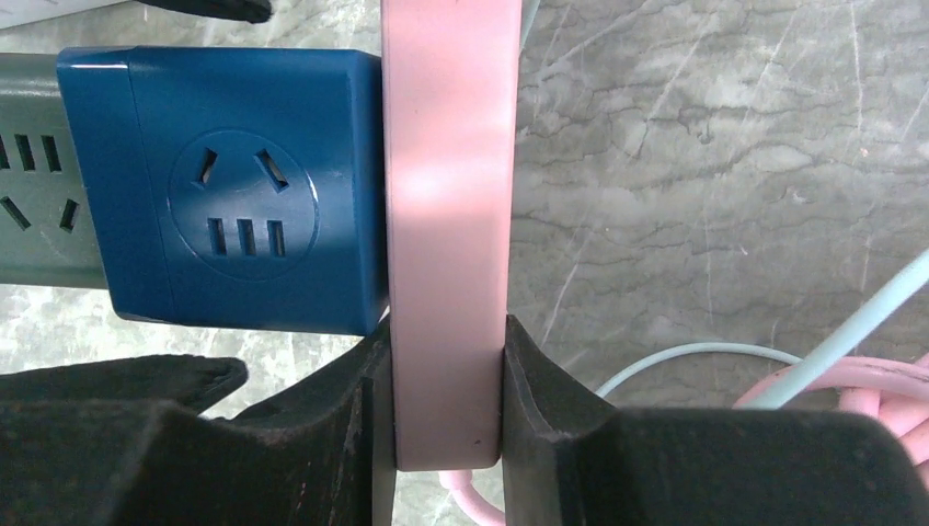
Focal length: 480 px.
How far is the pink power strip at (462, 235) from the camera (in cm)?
10.2
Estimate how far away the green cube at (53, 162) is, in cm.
10.9
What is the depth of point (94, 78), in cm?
8.7
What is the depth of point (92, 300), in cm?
24.2
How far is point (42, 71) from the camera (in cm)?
9.9
